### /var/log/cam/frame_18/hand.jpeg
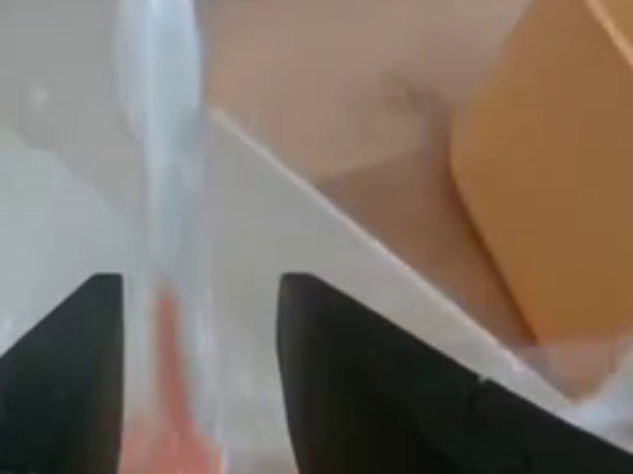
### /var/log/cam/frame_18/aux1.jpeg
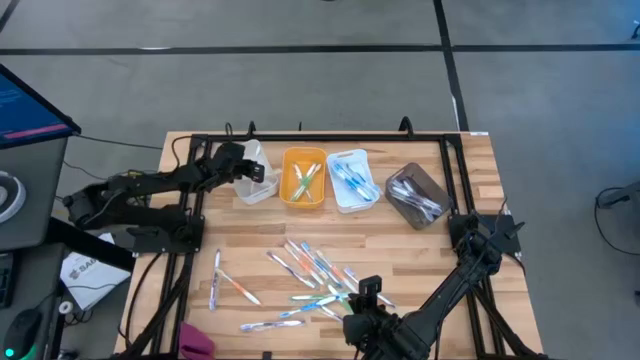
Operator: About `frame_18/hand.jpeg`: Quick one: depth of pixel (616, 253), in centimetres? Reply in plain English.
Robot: From the lens, pixel (616, 253) is about 18.4 cm away.
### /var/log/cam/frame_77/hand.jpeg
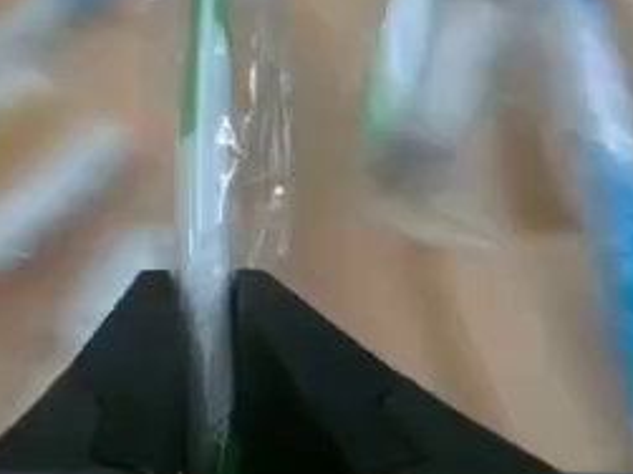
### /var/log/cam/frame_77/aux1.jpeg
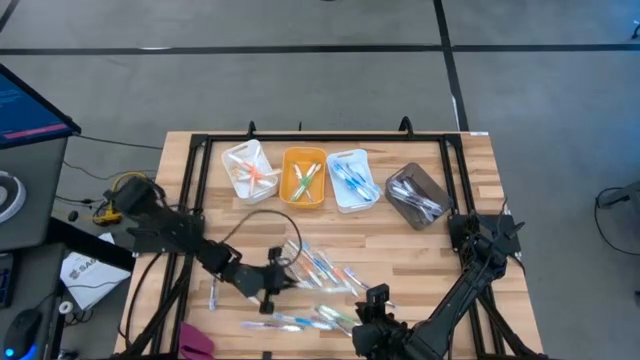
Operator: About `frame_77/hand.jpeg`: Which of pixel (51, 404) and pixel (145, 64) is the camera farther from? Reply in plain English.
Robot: Of pixel (51, 404) and pixel (145, 64), the more remote from the camera is pixel (145, 64).
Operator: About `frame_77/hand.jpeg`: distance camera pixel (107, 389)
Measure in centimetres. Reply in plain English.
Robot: The depth at pixel (107, 389) is 7.0 cm.
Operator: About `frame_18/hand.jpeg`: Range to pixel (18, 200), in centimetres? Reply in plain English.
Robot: Relative to the camera, pixel (18, 200) sits at a depth of 18.6 cm.
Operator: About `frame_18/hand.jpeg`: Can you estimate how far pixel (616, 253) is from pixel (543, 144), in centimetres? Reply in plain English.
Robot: The distance of pixel (543, 144) from pixel (616, 253) is about 2.8 cm.
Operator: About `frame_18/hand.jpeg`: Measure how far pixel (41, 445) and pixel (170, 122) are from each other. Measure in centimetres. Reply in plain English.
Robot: Pixel (170, 122) lies at a distance from pixel (41, 445) of about 7.2 cm.
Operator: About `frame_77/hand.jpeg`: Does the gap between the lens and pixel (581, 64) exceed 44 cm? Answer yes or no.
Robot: no
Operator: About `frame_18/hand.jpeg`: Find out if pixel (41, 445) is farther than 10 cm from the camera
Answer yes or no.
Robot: no
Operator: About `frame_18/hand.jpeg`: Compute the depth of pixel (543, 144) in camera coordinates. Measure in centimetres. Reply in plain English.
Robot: Pixel (543, 144) sits 19.4 cm from the camera.
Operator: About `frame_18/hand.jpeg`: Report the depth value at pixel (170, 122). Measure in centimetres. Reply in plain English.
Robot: The depth of pixel (170, 122) is 12.3 cm.
